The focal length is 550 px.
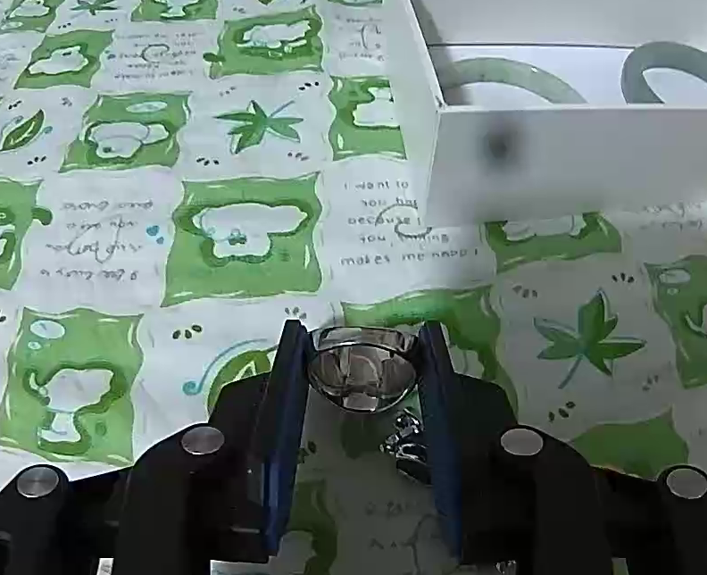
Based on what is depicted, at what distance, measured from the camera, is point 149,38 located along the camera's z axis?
0.690 feet

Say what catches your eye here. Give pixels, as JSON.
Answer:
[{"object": "silver chain", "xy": [407, 445]}, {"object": "silver ring", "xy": [364, 379]}]

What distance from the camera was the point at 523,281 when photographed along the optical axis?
150 mm

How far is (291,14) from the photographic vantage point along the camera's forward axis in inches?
8.52

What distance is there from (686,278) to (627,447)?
60mm

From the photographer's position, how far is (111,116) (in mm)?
184

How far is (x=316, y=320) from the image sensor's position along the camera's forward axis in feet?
0.472

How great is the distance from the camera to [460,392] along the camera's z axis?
0.316 feet

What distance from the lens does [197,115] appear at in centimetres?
18.4

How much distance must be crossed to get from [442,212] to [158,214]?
0.086 meters

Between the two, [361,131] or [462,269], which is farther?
[361,131]

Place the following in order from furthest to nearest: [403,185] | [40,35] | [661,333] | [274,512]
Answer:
[40,35] > [403,185] > [661,333] > [274,512]

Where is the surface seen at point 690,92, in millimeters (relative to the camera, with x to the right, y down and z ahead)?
(148, -80, 197)

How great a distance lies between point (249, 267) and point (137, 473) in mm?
85

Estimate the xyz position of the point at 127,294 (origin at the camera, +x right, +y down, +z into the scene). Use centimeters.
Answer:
(-6.3, 0.3, 14.6)

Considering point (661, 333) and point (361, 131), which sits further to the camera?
point (361, 131)

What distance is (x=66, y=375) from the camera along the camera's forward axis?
0.133 meters

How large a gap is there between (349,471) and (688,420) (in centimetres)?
9.1
